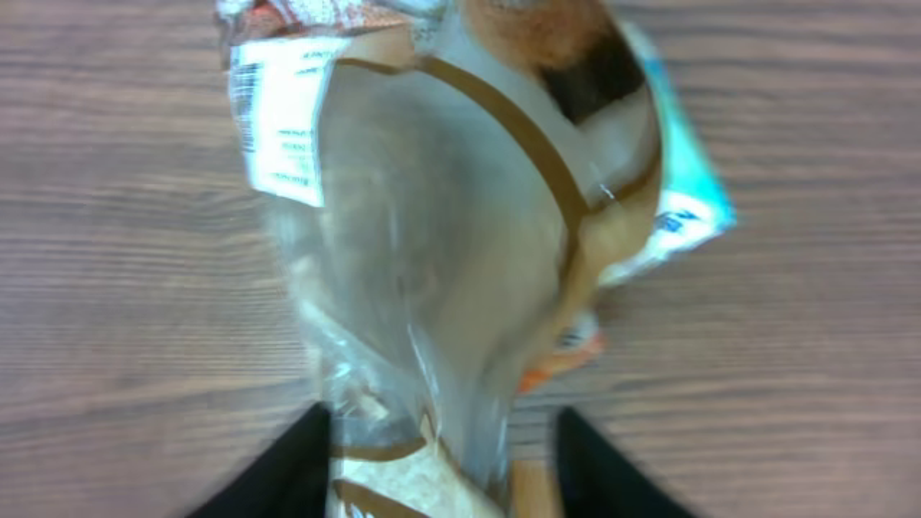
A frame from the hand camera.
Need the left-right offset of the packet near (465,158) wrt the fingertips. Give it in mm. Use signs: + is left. -3
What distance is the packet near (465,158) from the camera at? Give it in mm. 163
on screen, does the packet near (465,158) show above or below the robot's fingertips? above
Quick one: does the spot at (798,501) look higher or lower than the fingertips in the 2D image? lower
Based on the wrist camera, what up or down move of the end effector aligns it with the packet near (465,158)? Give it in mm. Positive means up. 35
